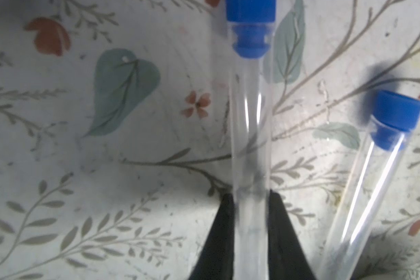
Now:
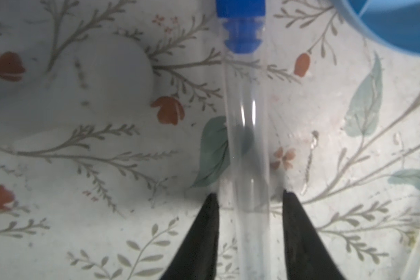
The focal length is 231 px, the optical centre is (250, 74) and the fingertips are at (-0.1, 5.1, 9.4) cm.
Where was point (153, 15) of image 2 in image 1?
out of view
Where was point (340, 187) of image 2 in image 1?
[262, 141]
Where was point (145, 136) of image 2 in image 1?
[19, 68]
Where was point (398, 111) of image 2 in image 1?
[322, 56]
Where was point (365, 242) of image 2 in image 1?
[290, 202]
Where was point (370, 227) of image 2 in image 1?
[296, 185]
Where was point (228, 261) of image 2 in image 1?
[138, 225]
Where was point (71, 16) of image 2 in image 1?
out of view
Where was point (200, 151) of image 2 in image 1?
[95, 92]
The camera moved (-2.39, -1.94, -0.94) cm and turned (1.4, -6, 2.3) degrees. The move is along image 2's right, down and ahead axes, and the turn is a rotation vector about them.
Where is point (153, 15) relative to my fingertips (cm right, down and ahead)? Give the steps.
In image 1: out of view, so can't triangulate
Depth ≈ 7.8 cm
Right of the camera = (x − centre x) × depth / focal length = (153 − 250) × 7.8 / 231 = -3.3 cm
Down from the camera = (y − centre y) × depth / focal length = (15 − 74) × 7.8 / 231 = -2.0 cm
Offset = (right, down, depth) − fingertips = (-3.3, -2.0, 7.8) − (-0.1, 5.1, 9.4) = (-3.2, -7.1, -1.6) cm
Between the fingers? no
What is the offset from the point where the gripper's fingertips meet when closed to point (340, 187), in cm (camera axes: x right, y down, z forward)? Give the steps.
In image 1: (262, 141)
Lens distortion: small
With the camera's turn undone = (262, 141) rotated by (-1.4, 6, -2.3) degrees = (290, 147)
Shift in x = 290 − 340 = -50 px
Pixels from centre = 290 − 250 = 40 px
Depth = (focal length × move right − pixels from centre × move ahead) / shift = (231 × (-2.39) − 40 × (-0.94)) / (-50) = (-552.09 − (-37.6)) / (-50) = -514.49 / (-50) = 10.3 cm
Right of the camera ≈ 4.0 cm
Down from the camera ≈ 4.7 cm
Offset = (right, down, depth) − fingertips = (4.0, 4.7, 10.3) − (-0.1, 5.1, 9.4) = (4.1, -0.4, 0.9) cm
Between the fingers? maybe
